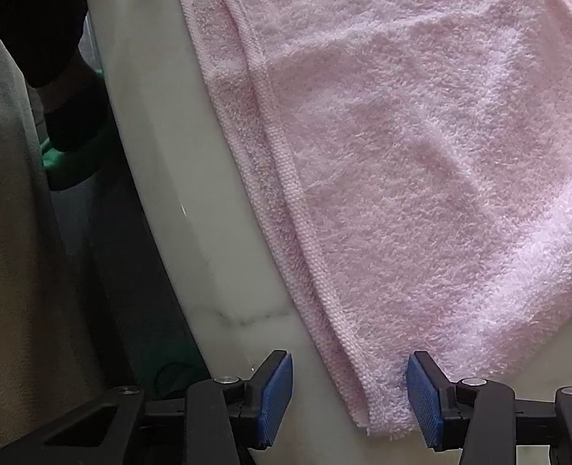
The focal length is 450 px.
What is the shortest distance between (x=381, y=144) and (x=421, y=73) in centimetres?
4.0

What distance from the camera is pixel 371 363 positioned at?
0.507ft

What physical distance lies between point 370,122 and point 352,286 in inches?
2.66

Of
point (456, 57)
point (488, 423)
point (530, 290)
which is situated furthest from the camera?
point (456, 57)

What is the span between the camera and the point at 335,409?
15.5cm

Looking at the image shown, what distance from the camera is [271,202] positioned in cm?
17.7

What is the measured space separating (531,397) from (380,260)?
8.1cm

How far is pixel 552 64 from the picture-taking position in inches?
7.20

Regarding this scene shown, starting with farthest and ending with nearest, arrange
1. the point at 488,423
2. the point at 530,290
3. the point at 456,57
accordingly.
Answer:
the point at 456,57
the point at 530,290
the point at 488,423

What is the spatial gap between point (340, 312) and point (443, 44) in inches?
5.07

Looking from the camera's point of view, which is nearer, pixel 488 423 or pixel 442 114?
pixel 488 423

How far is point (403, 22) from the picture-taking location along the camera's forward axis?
192 mm

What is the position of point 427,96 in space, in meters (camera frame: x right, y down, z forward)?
(0.059, -0.059, 0.183)

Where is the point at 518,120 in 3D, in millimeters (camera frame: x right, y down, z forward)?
(98, -50, 175)

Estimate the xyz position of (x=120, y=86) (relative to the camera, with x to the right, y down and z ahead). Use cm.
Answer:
(-7.9, -6.8, 19.9)

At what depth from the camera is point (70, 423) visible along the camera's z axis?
0.08 meters

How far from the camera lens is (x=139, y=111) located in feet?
0.64

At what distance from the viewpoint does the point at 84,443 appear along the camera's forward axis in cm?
7.9

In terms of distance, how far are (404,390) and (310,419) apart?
0.04 meters

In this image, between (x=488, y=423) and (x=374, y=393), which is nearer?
(x=488, y=423)

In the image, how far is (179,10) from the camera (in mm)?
208

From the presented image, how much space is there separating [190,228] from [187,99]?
59 millimetres
